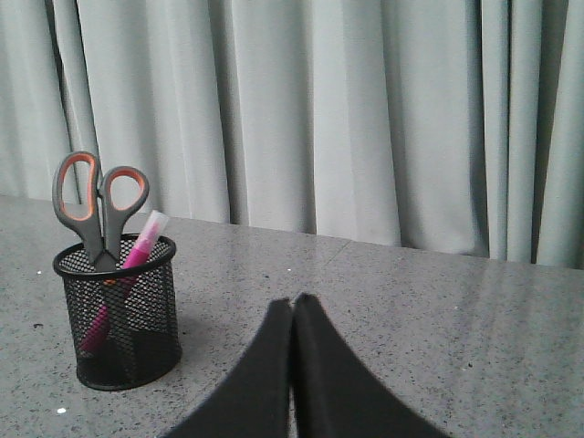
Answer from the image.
Quick sanity check: point (443, 64) more than 1200 mm out from the camera?
(A) Yes (B) No
-> (B)
Range to point (490, 140)?
(A) 342 mm (B) 578 mm (C) 203 mm
-> (B)
Find the real distance, not the image one, between point (443, 64) and point (543, 184).
(A) 301 mm (B) 202 mm
-> (B)
Estimate the camera's range to point (221, 240).
(A) 362 mm (B) 664 mm
-> (B)
Check: point (543, 184) nearer than 1000 mm to camera?
(A) No (B) Yes
-> (B)
